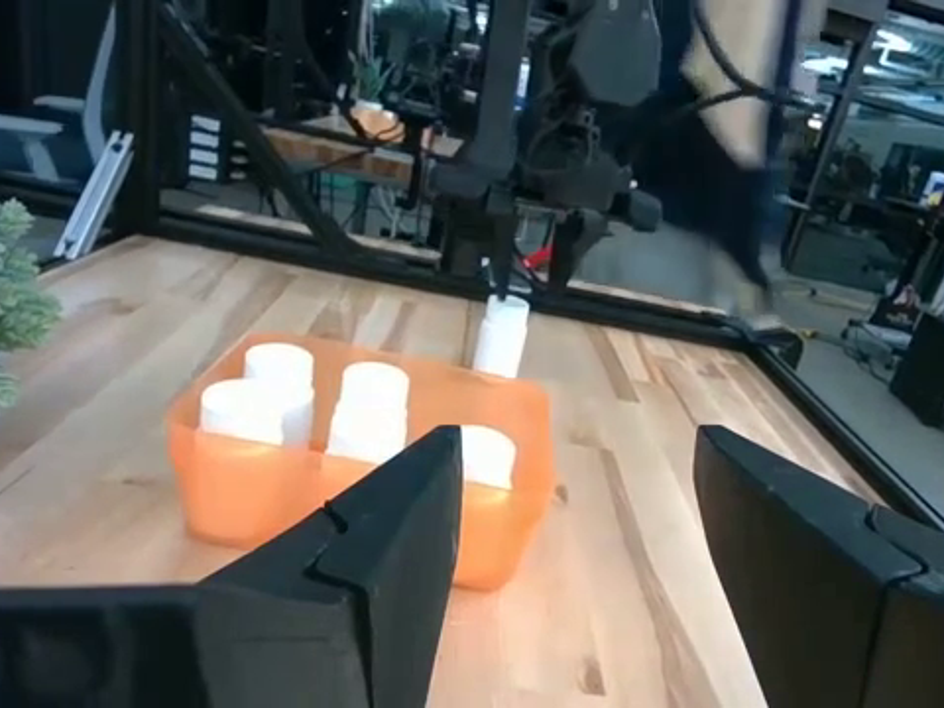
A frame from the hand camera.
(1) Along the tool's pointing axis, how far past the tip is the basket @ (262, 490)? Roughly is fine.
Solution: 16 cm.
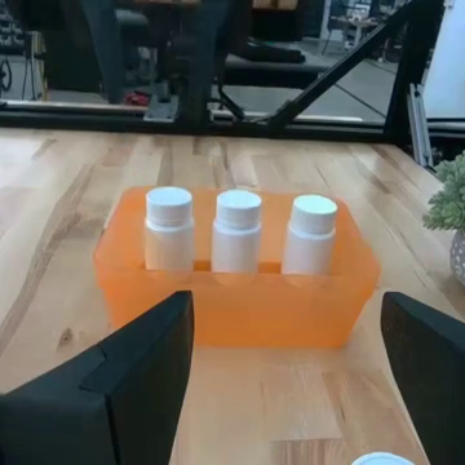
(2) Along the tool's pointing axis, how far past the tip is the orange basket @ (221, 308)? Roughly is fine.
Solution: 15 cm.
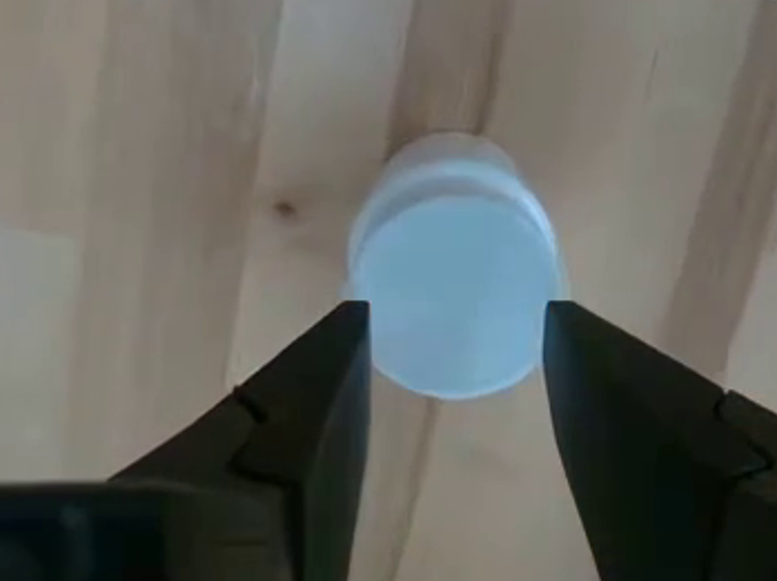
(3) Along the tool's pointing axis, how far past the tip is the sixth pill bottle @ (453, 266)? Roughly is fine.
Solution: 1 cm.
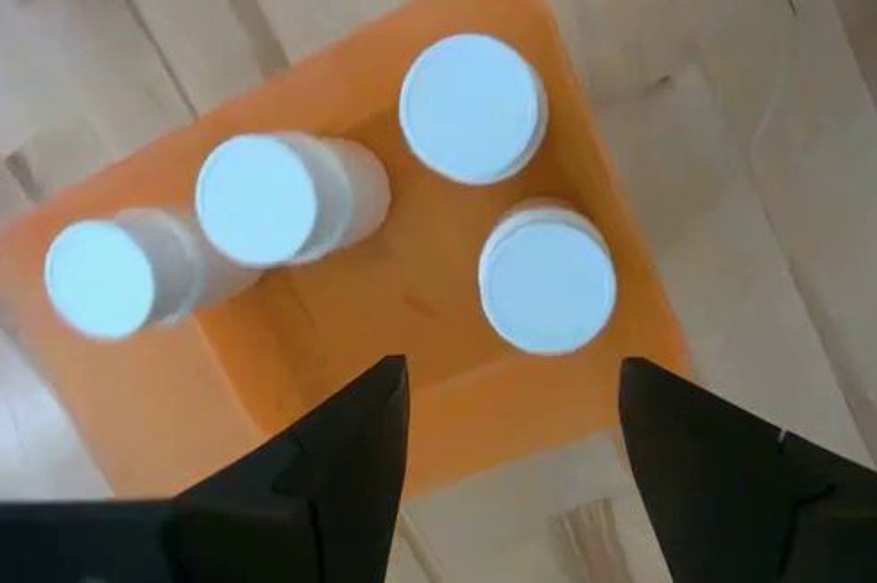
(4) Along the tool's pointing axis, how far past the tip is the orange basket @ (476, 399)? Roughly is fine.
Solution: 11 cm.
